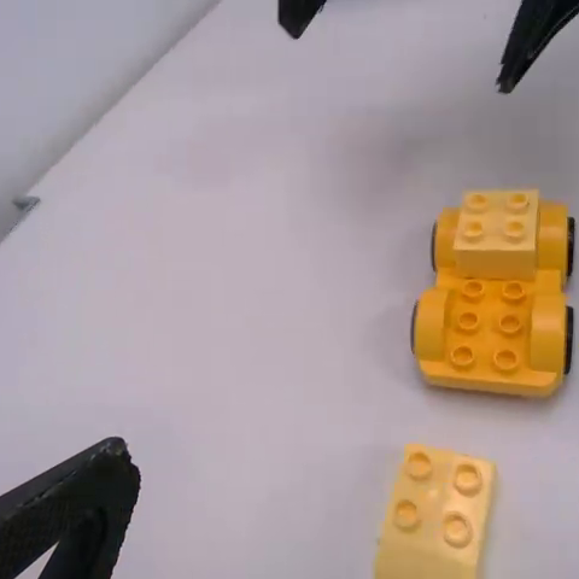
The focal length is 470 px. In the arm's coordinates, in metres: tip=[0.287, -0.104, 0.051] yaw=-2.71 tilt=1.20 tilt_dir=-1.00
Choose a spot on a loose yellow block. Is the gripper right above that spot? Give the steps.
Loose yellow block: at (433, 513)
Where the gripper would land: (437, 547)
Error right in the picture ~ 0.001 m
Error up in the picture ~ 0.011 m
Picture right, in the arm's axes = (cos(yaw), sin(yaw)) = (cos(-2.71), sin(-2.71)) = (-0.908, -0.418)
Picture up, in the arm's axes = (-sin(yaw), cos(yaw)) = (0.418, -0.908)
Move = error right * picture right + error up * picture up = 0.001 * (-0.908, -0.418) + 0.011 * (0.418, -0.908) = (0.004, -0.010) m
Goal = tip + move = (0.287, -0.104) + (0.004, -0.010) = (0.291, -0.114) m
Distance to move = sqrt(0.004**2 + (-0.010)**2) = 0.011 m
Lined up (within 0.02 m)? 0.011 < 0.02, so yes
